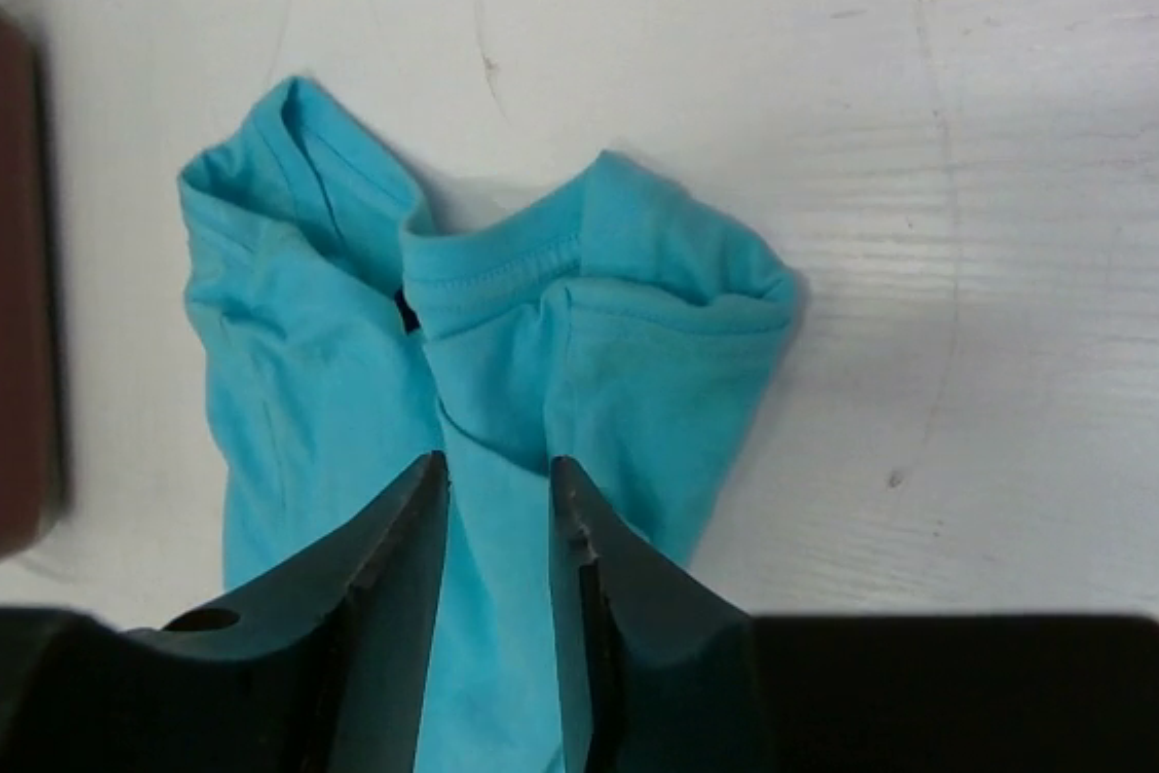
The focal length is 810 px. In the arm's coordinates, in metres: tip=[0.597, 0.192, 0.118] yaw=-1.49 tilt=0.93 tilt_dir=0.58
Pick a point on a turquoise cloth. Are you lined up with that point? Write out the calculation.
Turquoise cloth: pixel (605, 329)
Going straight down, the gripper lands at: (673, 418)
Error right in the picture ~ -0.016 m
Error up in the picture ~ 0.024 m
Picture right, in the arm's axes = (cos(yaw), sin(yaw)) = (cos(-1.49), sin(-1.49)) = (0.081, -0.997)
Picture up, in the arm's axes = (-sin(yaw), cos(yaw)) = (0.997, 0.081)
Move = error right * picture right + error up * picture up = -0.016 * (0.081, -0.997) + 0.024 * (0.997, 0.081) = (0.023, 0.018) m
Target = tip + move = (0.597, 0.192) + (0.023, 0.018) = (0.620, 0.210) m
Distance to move = sqrt(0.023**2 + 0.018**2) = 0.029 m
Lined up (within 0.02 m)? 0.029 >= 0.02, so no
